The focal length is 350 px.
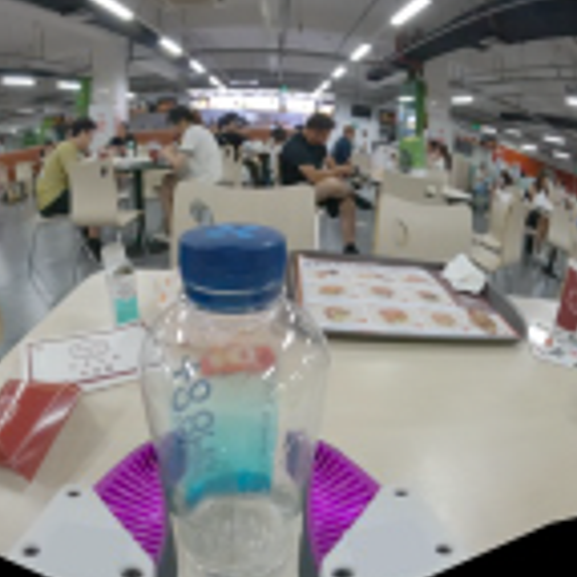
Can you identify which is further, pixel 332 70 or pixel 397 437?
pixel 332 70

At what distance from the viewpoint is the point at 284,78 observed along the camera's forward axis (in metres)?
6.904

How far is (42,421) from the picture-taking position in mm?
231

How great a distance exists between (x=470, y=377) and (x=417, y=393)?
9.1 cm

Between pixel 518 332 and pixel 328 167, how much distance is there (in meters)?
2.384

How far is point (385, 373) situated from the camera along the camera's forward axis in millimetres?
388

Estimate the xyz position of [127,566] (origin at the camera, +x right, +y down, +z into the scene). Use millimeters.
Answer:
(-33, 62, 53)

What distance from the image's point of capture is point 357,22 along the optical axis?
4683mm

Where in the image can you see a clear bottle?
(232, 413)

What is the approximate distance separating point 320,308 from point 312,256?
0.204 meters

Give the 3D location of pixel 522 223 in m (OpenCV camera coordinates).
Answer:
(1.504, -0.419, 1.829)

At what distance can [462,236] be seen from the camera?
865mm

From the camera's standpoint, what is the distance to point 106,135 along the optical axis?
569.8cm

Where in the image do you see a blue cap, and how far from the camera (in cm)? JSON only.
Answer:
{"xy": [236, 264], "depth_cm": 7.9}

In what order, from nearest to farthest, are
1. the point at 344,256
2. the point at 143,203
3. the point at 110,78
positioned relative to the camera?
1. the point at 344,256
2. the point at 143,203
3. the point at 110,78

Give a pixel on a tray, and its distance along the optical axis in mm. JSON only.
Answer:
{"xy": [405, 300], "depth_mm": 548}

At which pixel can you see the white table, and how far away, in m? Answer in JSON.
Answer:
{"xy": [393, 401], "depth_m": 0.346}

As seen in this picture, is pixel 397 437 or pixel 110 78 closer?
pixel 397 437

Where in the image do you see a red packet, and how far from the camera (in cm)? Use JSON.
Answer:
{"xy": [22, 425], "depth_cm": 21.5}

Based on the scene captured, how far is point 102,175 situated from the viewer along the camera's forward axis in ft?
5.898

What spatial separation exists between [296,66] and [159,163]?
5.941 meters

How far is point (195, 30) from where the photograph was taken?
16.671ft
